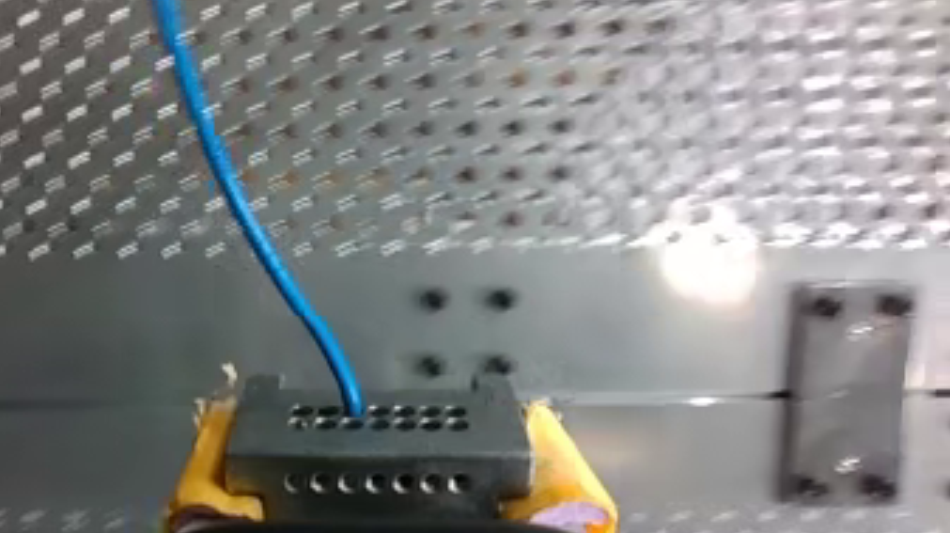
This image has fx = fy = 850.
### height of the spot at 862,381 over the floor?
0.0 cm

